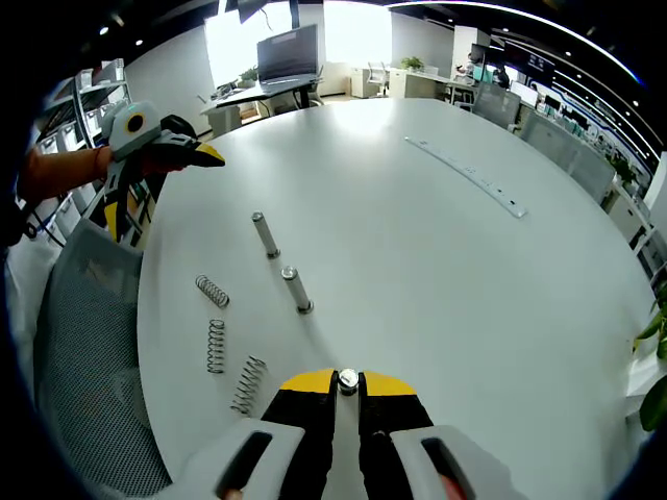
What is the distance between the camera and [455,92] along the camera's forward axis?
2.473m

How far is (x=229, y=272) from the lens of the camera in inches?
9.09

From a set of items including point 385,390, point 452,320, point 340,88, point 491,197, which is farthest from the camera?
point 340,88

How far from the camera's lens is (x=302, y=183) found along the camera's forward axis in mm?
323

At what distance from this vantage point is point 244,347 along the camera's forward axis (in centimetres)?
18.1

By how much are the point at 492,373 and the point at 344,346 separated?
0.143 meters

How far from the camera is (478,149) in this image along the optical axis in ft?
1.390

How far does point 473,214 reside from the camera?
0.902 feet

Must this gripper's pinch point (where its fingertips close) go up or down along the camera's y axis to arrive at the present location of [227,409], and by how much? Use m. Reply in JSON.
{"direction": "down", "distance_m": 0.064}

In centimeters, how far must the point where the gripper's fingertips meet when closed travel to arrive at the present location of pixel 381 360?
5.7

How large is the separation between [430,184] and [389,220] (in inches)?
4.71

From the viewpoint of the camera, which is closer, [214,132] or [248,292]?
[248,292]

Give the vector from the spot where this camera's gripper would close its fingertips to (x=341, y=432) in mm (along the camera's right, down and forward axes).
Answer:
(-6, 68, 12)

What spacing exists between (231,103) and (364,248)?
79.4cm

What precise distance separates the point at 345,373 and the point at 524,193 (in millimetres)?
470

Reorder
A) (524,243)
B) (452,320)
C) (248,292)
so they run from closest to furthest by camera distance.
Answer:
(452,320)
(248,292)
(524,243)

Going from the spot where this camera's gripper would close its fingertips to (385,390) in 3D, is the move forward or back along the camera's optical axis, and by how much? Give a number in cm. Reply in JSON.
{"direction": "back", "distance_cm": 3.7}

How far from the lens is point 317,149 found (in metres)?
0.400

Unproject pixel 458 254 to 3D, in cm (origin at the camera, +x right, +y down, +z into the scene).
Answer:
(13.3, -1.4, 23.3)

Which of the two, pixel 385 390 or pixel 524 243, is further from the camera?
pixel 524 243

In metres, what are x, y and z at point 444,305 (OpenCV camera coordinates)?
(0.098, 0.038, 0.198)

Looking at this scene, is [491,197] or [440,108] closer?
[491,197]

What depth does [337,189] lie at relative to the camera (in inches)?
12.24

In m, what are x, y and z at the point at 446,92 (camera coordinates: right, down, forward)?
(1.822, -3.099, 2.683)

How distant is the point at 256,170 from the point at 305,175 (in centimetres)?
10.9

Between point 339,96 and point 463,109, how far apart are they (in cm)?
396.5

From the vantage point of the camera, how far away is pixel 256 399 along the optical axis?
153 millimetres
